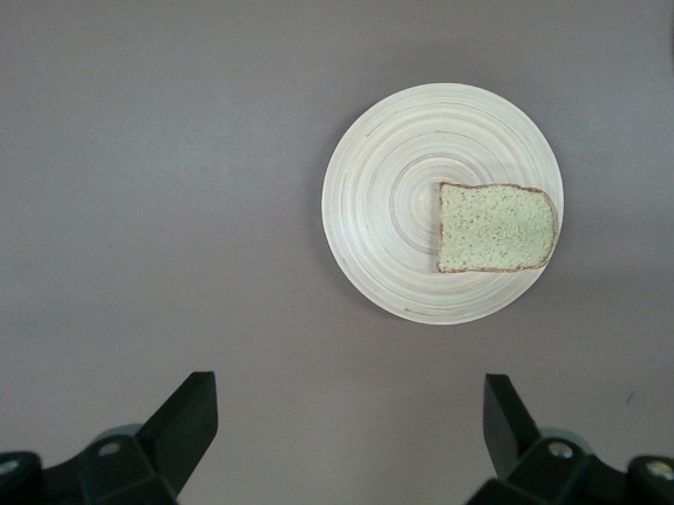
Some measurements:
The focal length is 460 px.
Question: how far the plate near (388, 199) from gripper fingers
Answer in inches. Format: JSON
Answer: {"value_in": 17.5}

